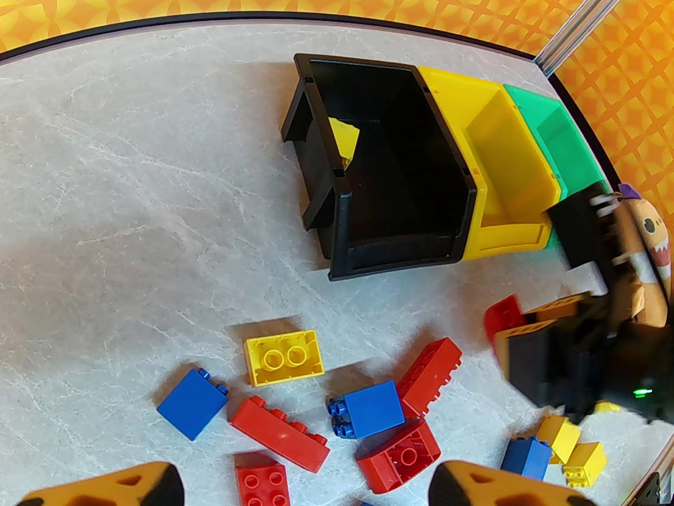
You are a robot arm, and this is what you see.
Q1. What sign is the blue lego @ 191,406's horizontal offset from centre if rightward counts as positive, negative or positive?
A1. negative

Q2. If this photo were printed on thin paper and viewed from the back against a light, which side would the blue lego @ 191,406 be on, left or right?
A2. right

